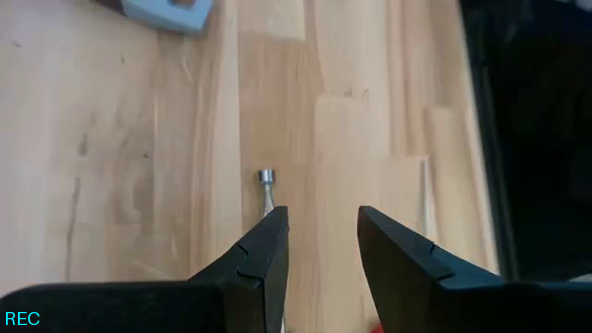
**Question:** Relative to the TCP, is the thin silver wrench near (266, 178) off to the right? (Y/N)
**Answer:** N

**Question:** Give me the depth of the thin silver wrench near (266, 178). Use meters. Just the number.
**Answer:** 0.165

